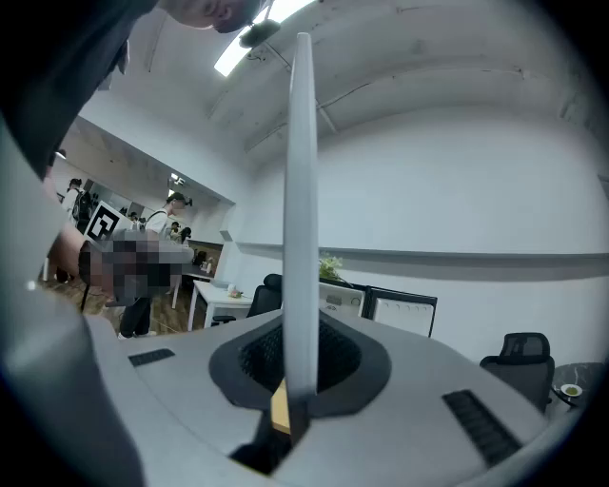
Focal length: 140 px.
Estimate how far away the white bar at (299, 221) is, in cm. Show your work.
Physical size ≈ 1.7 cm
Opposite edges: (284, 221), (317, 221)
Size in the image = 317 − 284 = 33 px
Depth = focal length × physical size ÷ size in the image = 140 × 1.7 ÷ 33 = 7.2 cm
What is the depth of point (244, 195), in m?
2.322
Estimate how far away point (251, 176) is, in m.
2.436
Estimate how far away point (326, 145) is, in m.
1.670
